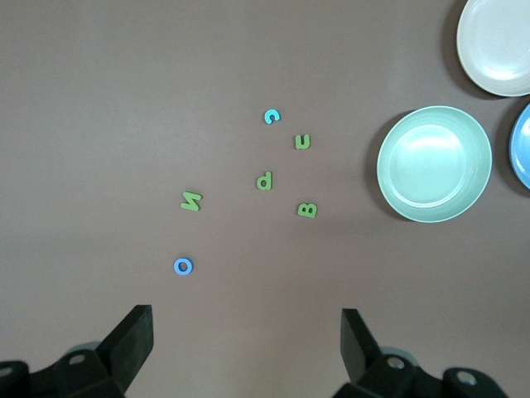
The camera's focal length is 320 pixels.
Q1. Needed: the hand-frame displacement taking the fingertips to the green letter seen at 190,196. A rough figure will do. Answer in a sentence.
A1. Head 13 centimeters left, 4 centimeters up and 41 centimeters forward.

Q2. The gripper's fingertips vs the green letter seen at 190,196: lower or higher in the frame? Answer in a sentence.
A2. In the frame, the gripper's fingertips appear lower than the green letter seen at 190,196.

